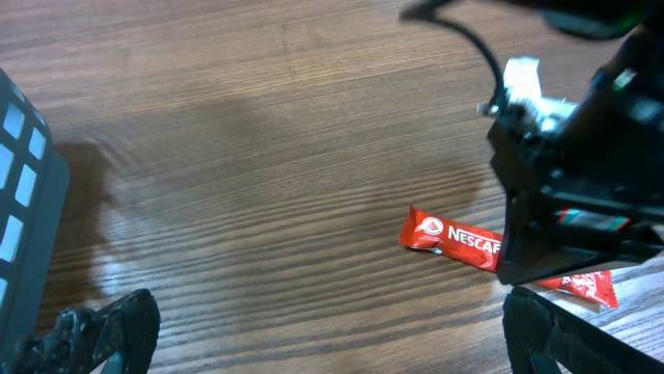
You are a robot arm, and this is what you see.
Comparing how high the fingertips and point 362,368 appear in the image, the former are higher.
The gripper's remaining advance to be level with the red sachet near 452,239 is 0.13 m.
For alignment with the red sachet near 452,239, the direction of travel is right.
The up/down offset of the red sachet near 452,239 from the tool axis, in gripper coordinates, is 0.07 m down.
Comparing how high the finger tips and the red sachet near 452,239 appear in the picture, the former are lower.
